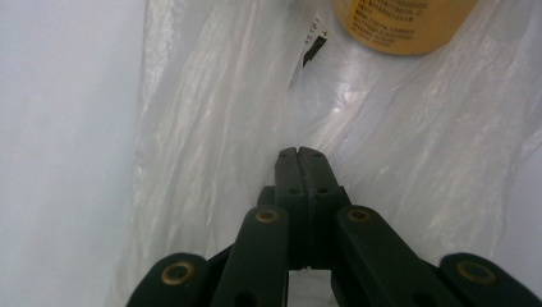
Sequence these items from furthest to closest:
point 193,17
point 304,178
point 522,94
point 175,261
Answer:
point 193,17 > point 522,94 > point 304,178 > point 175,261

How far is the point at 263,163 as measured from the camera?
117 millimetres

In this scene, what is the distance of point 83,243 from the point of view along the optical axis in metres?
0.13

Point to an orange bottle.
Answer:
(403, 24)

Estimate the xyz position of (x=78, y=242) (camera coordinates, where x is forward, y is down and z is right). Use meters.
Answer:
(0.128, 0.041, -0.090)

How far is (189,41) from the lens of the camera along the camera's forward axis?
134 millimetres

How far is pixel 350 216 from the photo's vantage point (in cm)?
7.2

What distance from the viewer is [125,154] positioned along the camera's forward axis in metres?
0.13

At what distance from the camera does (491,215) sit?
4.16 inches

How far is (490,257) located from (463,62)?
0.261ft

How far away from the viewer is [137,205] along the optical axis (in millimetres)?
123

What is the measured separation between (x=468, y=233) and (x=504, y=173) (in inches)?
1.49

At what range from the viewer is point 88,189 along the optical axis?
132 mm

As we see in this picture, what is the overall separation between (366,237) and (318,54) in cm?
8.4

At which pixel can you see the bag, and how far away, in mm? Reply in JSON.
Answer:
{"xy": [211, 147], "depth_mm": 119}

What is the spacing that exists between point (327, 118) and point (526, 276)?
91mm

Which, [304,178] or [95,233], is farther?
[95,233]

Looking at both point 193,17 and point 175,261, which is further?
point 193,17

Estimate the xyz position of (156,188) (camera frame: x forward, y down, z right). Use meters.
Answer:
(0.112, 0.014, -0.046)
